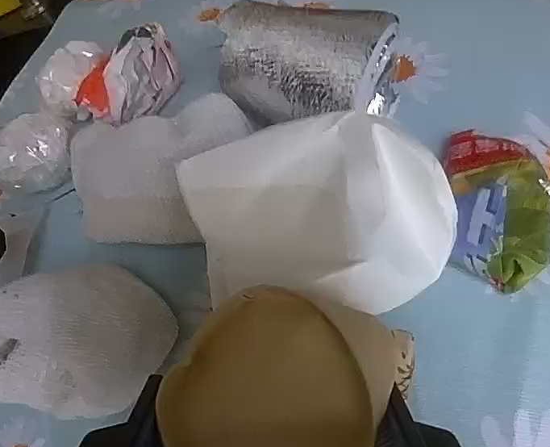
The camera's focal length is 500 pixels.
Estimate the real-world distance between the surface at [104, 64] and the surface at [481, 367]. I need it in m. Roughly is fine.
About 0.24 m.
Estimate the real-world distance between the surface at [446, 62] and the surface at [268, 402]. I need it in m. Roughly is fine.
About 0.20 m.
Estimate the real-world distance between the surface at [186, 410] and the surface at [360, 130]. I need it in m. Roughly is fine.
About 0.10 m.
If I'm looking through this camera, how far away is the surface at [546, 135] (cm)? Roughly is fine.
About 20 cm.
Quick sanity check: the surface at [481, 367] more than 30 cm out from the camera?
No.
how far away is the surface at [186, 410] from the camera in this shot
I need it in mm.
About 99 mm.
